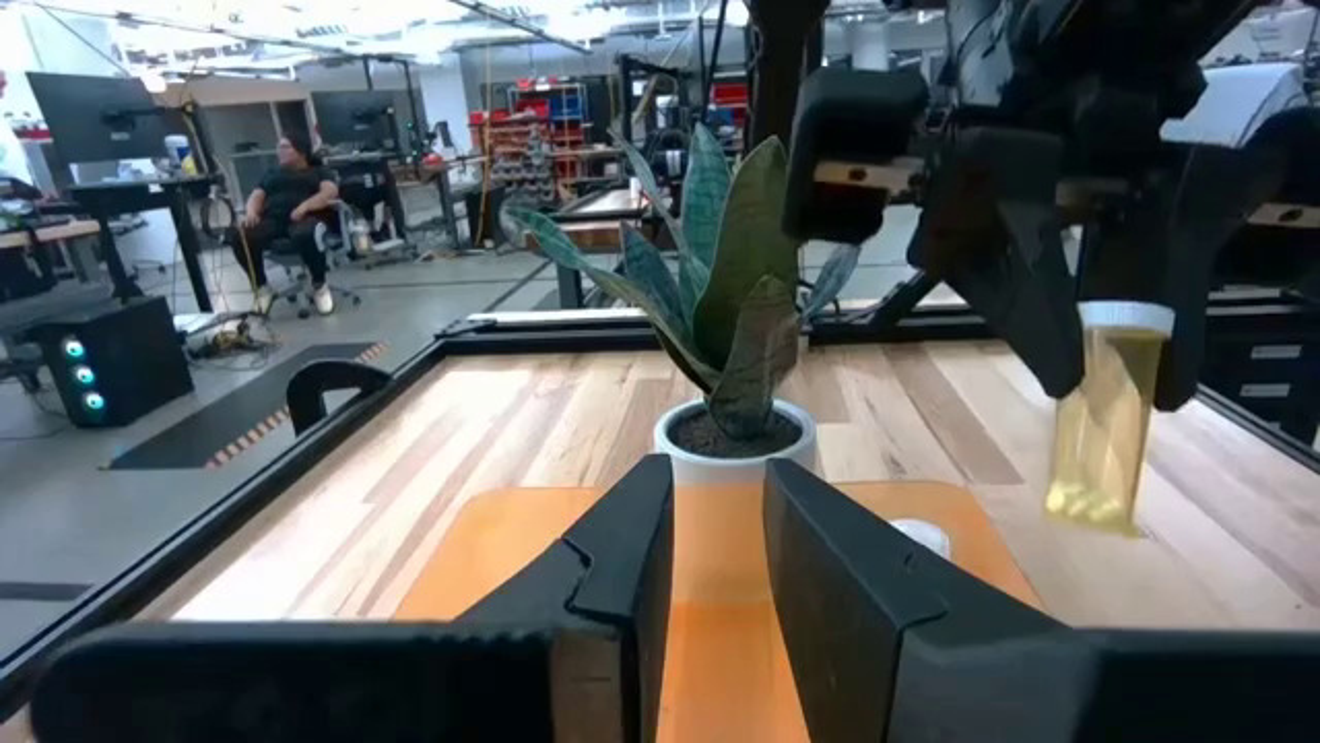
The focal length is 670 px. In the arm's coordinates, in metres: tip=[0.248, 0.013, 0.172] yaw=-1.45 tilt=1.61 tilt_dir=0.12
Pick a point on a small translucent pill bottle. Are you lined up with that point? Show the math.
Small translucent pill bottle: pixel (1098, 422)
Spot straight below the gripper: below the image
Error right in the image ≈ 0.119 m
Error up in the image ≈ 0.088 m
Image right, in the arm's axes = (cos(yaw), sin(yaw)) = (cos(-1.45), sin(-1.45)) = (0.121, -0.993)
Image up, in the arm's axes = (-sin(yaw), cos(yaw)) = (0.993, 0.121)
Move = error right * image right + error up * image up = 0.119 * (0.121, -0.993) + 0.088 * (0.993, 0.121) = (0.102, -0.108) m
Target = tip + move = (0.248, 0.013) + (0.102, -0.108) = (0.350, -0.095) m
Length of the move = sqrt(0.102^2 + (-0.108)^2) = 0.149 m
Lined up (within 0.02 m)? 0.149 >= 0.02, so no
